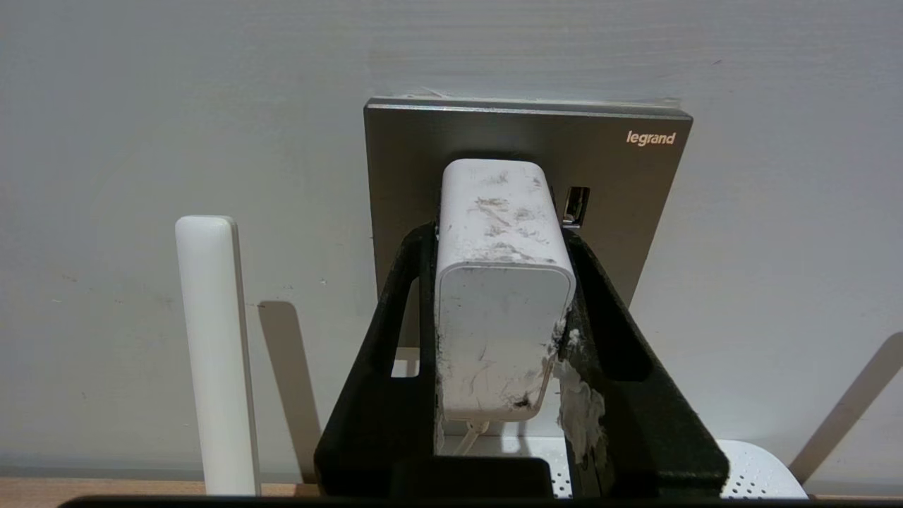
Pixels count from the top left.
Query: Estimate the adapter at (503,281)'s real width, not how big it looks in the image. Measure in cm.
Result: 2.9 centimetres
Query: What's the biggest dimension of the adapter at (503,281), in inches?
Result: 2.7 inches
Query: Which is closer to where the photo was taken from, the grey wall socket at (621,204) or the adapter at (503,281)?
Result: the adapter
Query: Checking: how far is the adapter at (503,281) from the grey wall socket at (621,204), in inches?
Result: 2.4 inches
